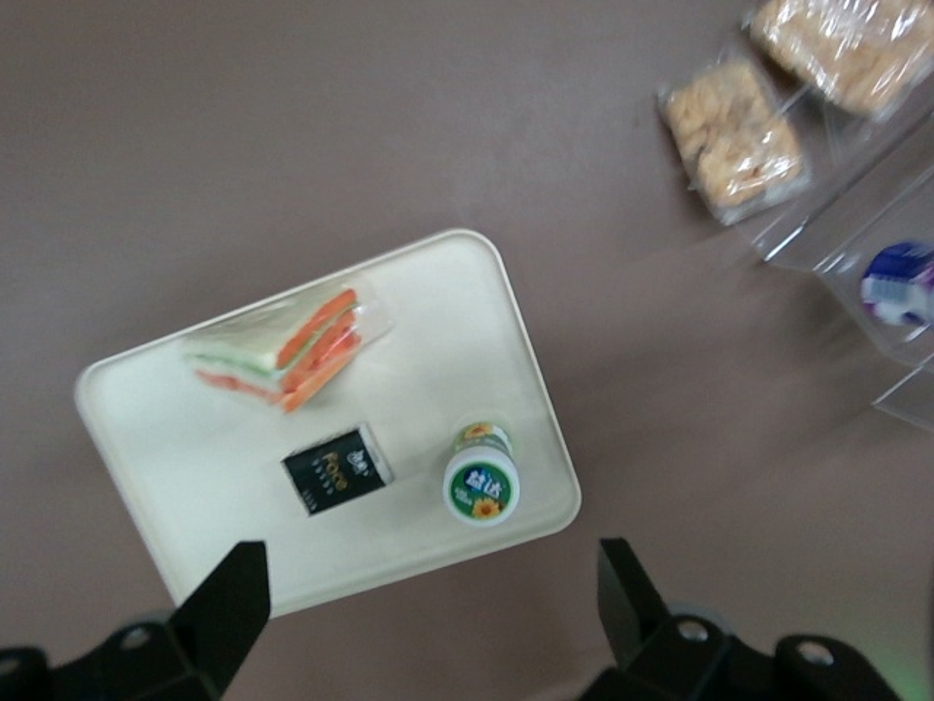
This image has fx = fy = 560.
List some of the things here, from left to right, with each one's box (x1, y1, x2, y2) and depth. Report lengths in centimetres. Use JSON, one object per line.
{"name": "white plastic tray", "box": [76, 229, 581, 615], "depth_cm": 49.5}
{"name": "wrapped sandwich", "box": [184, 286, 366, 412], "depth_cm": 37.4}
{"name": "small black box", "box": [283, 425, 393, 514], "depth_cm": 45.7}
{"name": "white green bottle", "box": [444, 422, 520, 527], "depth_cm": 39.5}
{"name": "clear plastic container", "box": [743, 91, 934, 431], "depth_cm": 42.5}

